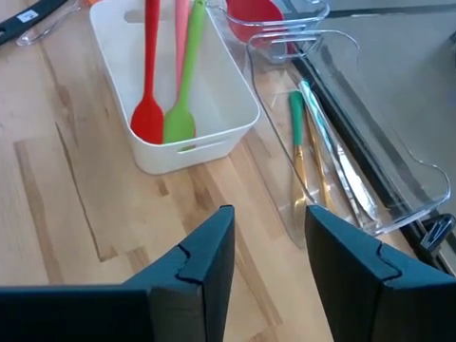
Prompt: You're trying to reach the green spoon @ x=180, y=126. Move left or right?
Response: left

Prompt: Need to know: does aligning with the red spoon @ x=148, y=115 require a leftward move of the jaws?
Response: yep

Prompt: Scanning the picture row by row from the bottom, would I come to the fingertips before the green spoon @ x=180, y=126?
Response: yep

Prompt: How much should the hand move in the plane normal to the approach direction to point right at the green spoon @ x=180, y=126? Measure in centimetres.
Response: left 9.0 centimeters, down 2.6 centimeters

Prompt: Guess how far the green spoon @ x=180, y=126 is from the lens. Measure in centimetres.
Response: approximately 36.1 centimeters

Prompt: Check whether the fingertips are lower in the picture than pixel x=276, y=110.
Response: yep

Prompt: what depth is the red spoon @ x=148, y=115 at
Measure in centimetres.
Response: approximately 35.2 centimeters

